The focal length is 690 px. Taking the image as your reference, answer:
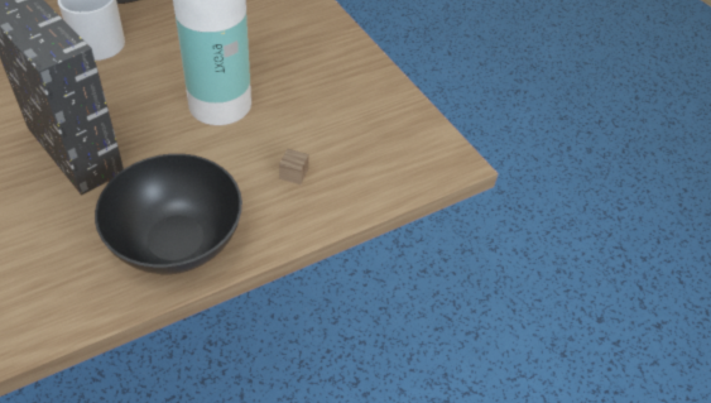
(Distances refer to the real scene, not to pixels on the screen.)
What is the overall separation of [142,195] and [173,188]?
0.038 m

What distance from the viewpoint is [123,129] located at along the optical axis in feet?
2.995

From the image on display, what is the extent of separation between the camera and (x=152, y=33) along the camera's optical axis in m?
1.049

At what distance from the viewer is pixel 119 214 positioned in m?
0.786

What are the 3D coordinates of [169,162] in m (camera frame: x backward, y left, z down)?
(-0.812, 0.222, -0.047)

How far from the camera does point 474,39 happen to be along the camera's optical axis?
256.9cm

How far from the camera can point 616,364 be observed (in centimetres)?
176.0

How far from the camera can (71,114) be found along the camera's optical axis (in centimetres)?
74.6

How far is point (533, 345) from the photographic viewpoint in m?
1.775

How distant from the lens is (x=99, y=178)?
83.8cm

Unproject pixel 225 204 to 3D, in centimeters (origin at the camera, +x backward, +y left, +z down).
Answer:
(-80.7, 15.4, 0.3)

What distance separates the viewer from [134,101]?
3.113 ft

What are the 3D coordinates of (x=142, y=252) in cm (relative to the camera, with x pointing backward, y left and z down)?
(-78.2, 24.6, 5.8)
